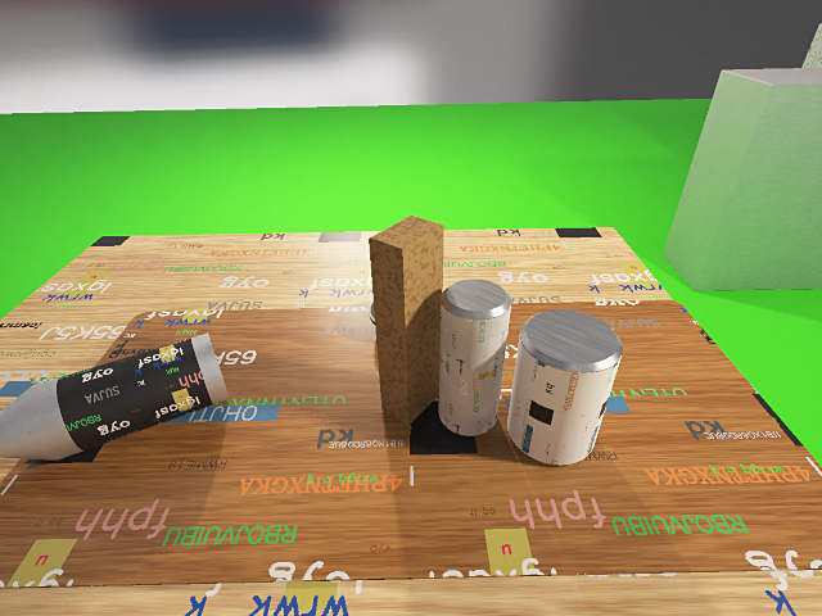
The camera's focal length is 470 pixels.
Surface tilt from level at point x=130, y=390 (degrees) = 47
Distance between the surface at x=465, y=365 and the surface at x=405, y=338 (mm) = 51
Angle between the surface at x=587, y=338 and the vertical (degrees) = 90
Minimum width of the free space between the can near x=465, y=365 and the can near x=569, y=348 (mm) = 9
